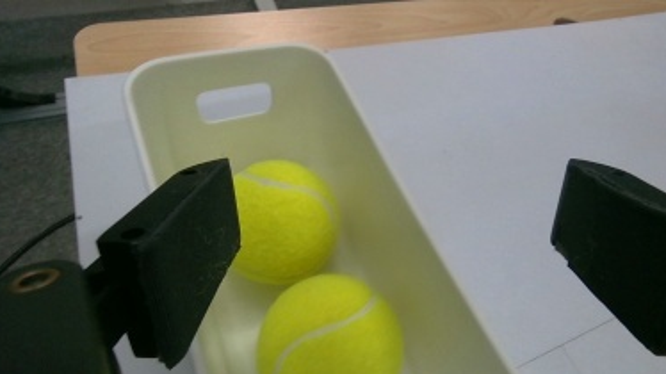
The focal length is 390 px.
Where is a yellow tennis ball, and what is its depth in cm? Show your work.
Pixel: (332, 342)
Opposite edges: (257, 349), (401, 349)
Span in the image = 401 - 257 = 144 px
True span ≈ 6.4 cm
Distance = focal length × true span / span in the image = 390 × 6.4 / 144 = 17.3 cm
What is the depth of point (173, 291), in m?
0.070
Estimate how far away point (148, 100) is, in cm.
18.4
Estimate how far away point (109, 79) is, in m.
0.296
